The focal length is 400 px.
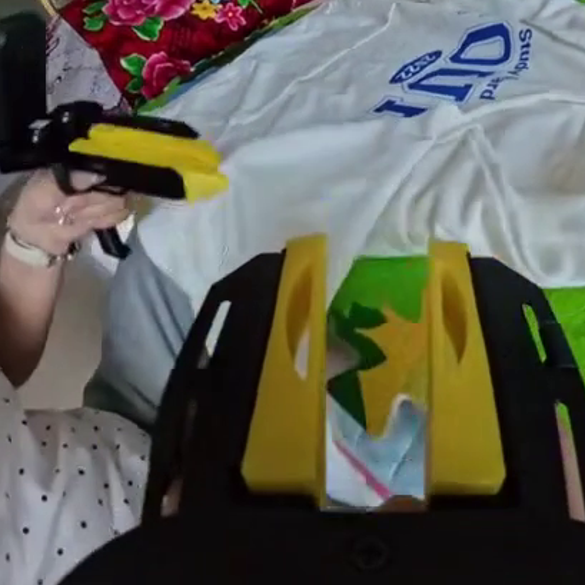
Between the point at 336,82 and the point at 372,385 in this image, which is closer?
the point at 372,385

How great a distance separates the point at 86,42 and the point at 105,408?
0.827 meters

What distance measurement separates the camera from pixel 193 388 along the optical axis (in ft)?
0.262

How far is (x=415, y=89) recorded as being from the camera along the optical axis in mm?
368

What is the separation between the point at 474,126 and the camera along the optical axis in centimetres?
27.4

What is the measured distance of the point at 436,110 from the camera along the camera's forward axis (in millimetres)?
302

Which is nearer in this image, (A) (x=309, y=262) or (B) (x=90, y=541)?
(A) (x=309, y=262)

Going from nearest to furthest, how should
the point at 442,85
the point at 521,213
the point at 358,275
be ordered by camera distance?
the point at 521,213
the point at 358,275
the point at 442,85

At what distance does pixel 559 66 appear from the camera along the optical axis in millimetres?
266

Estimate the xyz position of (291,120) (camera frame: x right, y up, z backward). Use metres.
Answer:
(-0.007, 0.199, -0.448)

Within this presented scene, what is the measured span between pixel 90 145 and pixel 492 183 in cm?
25.3

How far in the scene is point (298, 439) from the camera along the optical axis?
0.227 feet

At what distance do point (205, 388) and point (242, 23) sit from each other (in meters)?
0.980

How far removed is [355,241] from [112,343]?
0.483 m

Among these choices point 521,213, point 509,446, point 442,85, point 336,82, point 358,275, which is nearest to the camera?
point 509,446

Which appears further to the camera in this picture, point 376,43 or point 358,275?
point 376,43

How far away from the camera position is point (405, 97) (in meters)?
0.366

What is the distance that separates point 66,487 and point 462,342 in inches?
16.15

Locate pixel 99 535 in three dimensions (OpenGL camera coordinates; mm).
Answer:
(-188, -227, -330)

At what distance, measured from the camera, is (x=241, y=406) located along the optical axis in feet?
0.247

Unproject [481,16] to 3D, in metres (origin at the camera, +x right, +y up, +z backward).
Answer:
(0.207, 0.316, -0.358)

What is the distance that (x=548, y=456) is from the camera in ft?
0.187

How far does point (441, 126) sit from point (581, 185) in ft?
0.500
